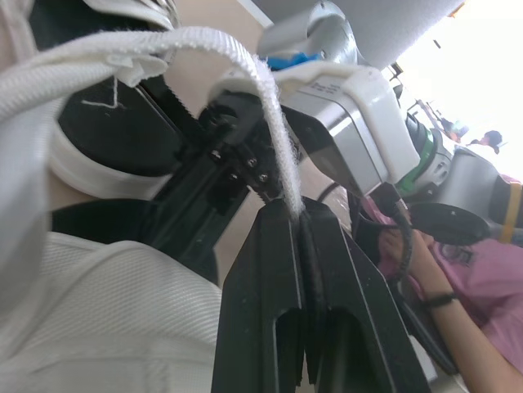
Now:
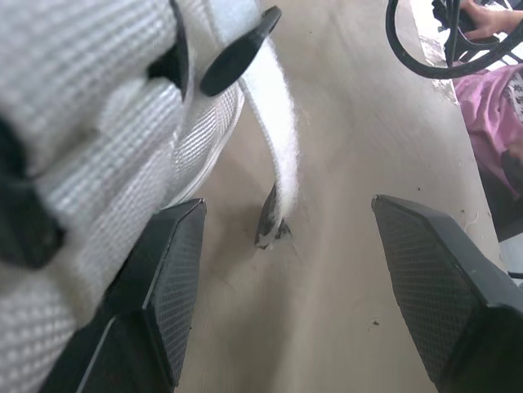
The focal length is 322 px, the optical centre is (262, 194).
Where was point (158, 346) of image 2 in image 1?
on the gripper
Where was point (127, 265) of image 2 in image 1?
on the gripper
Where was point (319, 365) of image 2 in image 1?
out of view
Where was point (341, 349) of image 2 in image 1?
out of view
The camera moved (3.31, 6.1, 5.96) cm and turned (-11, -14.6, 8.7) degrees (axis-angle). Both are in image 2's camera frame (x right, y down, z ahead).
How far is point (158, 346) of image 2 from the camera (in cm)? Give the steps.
Match in image 1: it moves with the camera, so can't triangulate
Estimated depth ≈ 6.0 cm
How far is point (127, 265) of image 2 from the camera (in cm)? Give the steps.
Match in image 1: it moves with the camera, so can't triangulate
Estimated depth ≈ 6.2 cm
